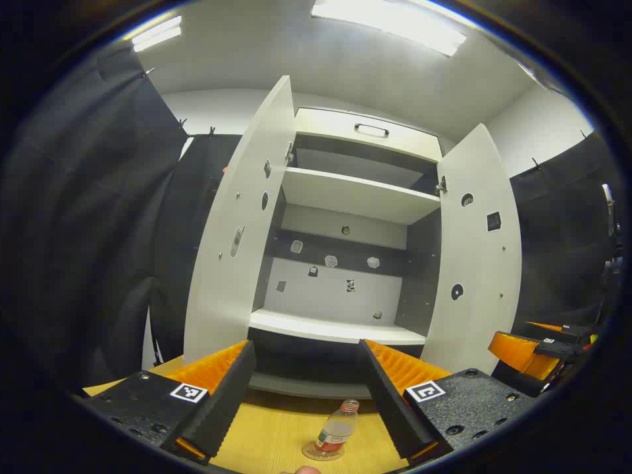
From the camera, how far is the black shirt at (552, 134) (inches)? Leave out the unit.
Not found.
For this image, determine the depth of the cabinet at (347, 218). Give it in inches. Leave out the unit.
31.2
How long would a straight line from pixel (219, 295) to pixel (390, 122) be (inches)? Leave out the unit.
29.5
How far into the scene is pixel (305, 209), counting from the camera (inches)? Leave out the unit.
31.3
